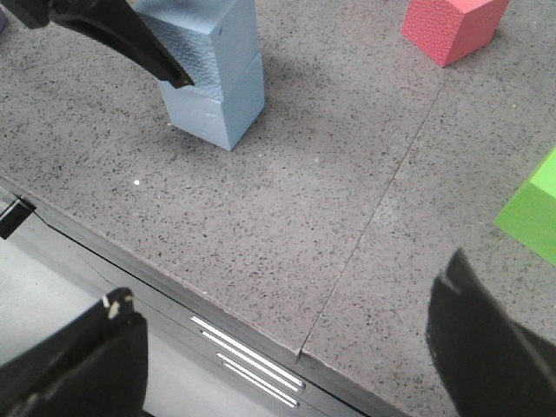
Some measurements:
Which of these is closer to the viewer: point [405, 33] or point [185, 383]? Answer in JSON.
=> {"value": "point [405, 33]"}
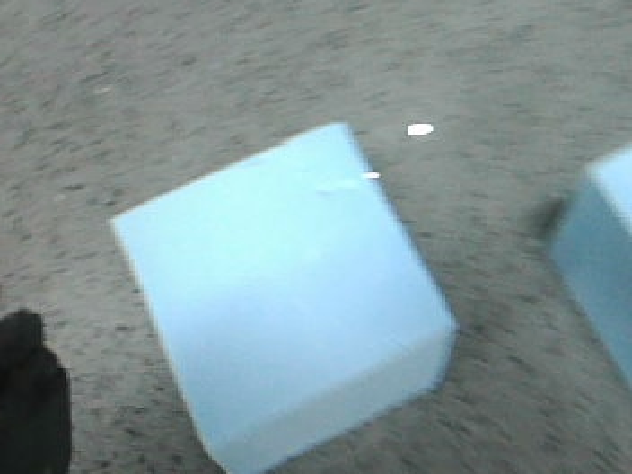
Which of these is closer to the viewer: point [334, 175] or point [22, 277]? Answer in JSON.
=> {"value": "point [334, 175]"}
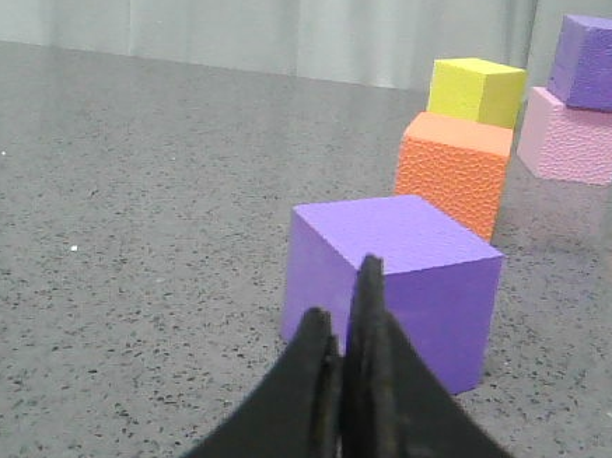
Which of these is closer to the viewer: point [272, 53] or point [130, 385]? Answer in JSON.
=> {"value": "point [130, 385]"}
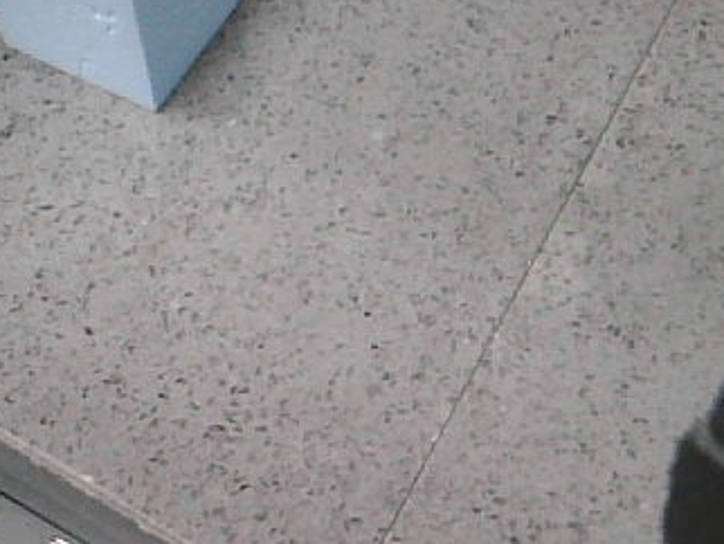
Which of these is closer to the viewer: point [387, 104] or point [320, 401]? Answer in JSON.
=> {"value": "point [320, 401]"}
